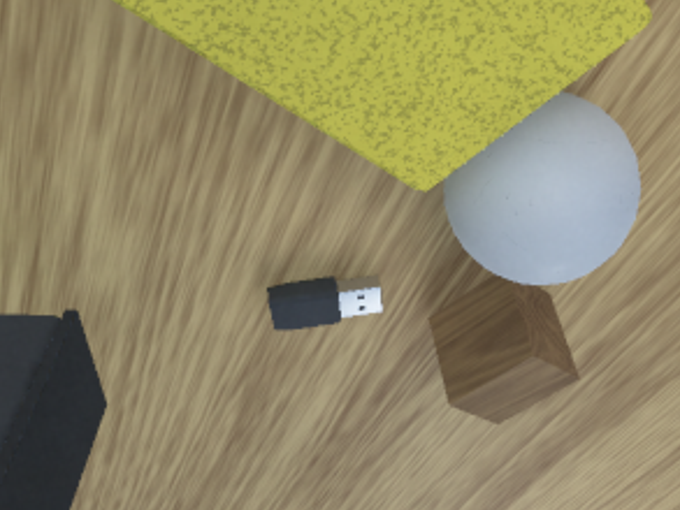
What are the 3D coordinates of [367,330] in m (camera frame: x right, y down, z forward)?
(0.009, 0.023, 0.260)

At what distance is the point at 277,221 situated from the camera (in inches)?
8.49

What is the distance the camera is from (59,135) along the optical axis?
0.609ft

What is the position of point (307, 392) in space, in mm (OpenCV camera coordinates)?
(-10, 46, 284)

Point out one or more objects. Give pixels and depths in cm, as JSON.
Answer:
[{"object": "ball", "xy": [546, 195], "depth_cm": 16.5}, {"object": "block", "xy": [502, 348], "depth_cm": 23.3}, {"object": "plug", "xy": [323, 302], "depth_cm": 23.3}]

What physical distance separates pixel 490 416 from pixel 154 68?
0.139m

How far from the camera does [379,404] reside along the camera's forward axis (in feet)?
0.976

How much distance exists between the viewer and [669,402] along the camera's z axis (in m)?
0.330

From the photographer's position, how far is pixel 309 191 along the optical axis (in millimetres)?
209

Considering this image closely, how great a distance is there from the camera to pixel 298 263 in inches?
9.05

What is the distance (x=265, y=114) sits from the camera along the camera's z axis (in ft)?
0.617

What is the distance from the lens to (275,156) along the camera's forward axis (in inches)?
7.80

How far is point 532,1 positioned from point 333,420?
0.641 feet
